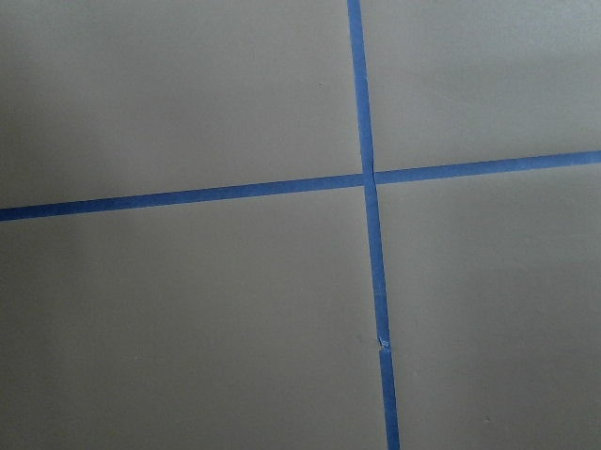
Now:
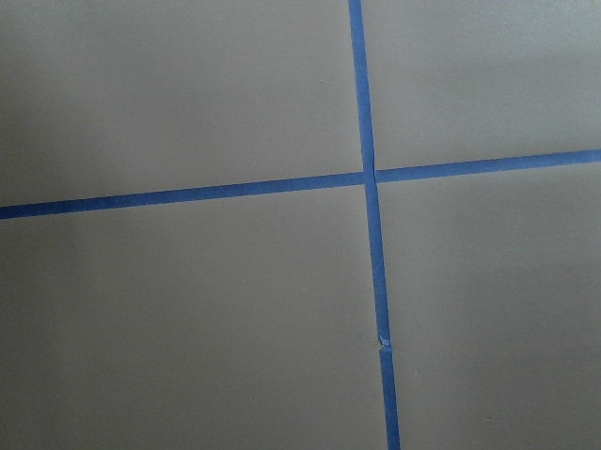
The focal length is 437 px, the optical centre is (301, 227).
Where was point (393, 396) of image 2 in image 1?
[393, 397]
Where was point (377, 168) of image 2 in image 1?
[376, 170]
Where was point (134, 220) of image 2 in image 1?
[135, 222]
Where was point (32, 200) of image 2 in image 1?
[32, 202]
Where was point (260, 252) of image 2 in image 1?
[259, 253]
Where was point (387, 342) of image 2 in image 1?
[387, 343]
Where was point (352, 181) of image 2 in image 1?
[351, 183]
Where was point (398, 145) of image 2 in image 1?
[397, 146]
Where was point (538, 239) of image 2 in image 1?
[537, 240]
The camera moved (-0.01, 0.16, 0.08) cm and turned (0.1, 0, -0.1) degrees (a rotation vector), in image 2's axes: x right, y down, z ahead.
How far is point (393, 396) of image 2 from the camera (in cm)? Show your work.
In image 1: (393, 397)
Lens distortion: small
Without the rotation = (393, 397) rotated by (-0.1, 0, 0.1) degrees = (393, 398)
Parallax in y = 398 - 396 = 2 px, too small to triangulate
Depth ≈ 35.5 cm
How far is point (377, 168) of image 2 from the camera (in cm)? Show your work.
In image 1: (376, 170)
Lens distortion: small
Without the rotation = (376, 170) rotated by (-0.1, 0, 0.1) degrees = (376, 171)
Parallax in y = 171 - 168 = 3 px, too small to triangulate
Depth ≈ 34.8 cm
